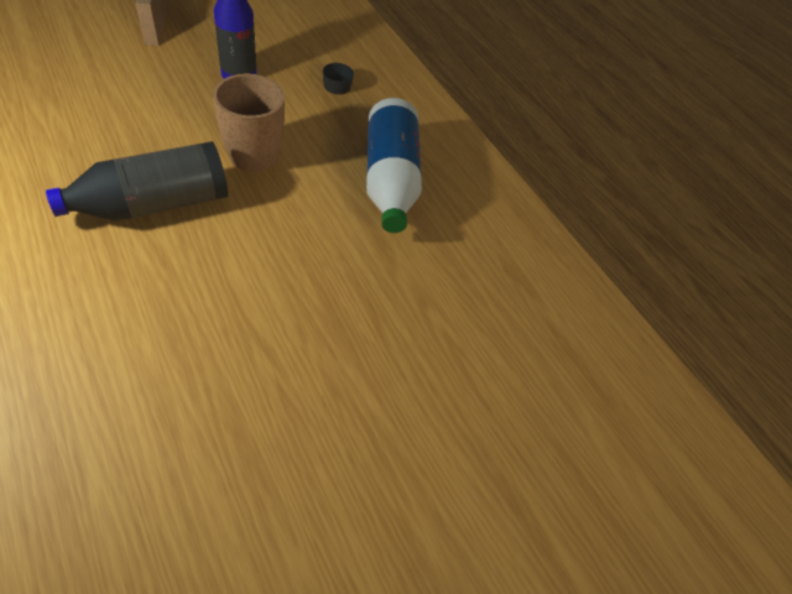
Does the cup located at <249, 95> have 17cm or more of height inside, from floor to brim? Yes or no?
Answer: No
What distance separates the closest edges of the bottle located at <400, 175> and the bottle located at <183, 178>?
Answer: 17cm
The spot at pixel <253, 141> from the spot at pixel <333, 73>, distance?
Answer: 25cm
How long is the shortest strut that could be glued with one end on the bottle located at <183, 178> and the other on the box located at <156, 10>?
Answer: 28cm
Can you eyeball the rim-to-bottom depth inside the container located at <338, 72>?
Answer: 2cm
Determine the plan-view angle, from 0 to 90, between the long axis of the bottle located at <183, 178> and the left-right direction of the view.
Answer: 26°
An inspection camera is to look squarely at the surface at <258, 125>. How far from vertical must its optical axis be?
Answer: 89°
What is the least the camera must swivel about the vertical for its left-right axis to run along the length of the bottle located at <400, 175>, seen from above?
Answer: 90°
